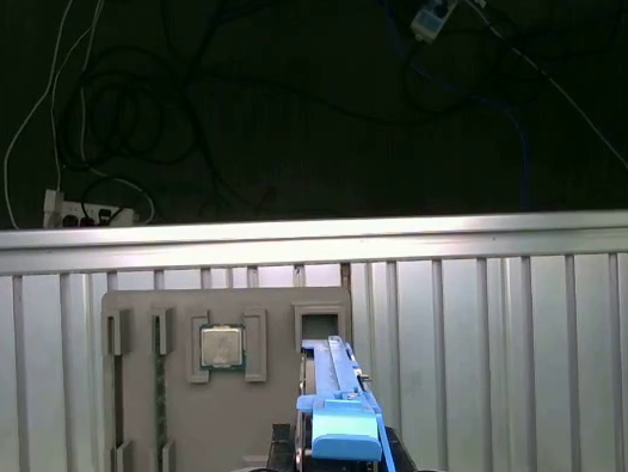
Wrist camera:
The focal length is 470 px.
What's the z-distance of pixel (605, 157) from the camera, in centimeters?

Looks like 130.4 centimeters.

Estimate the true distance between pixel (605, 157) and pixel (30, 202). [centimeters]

They're about 154.9 centimeters apart.

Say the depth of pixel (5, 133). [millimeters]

Depth: 1231 millimeters.

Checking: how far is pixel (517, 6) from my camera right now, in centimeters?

130.3 centimeters, roughly.

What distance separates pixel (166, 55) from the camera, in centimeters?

Close to 125.4 centimeters.

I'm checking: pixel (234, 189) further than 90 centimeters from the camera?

yes

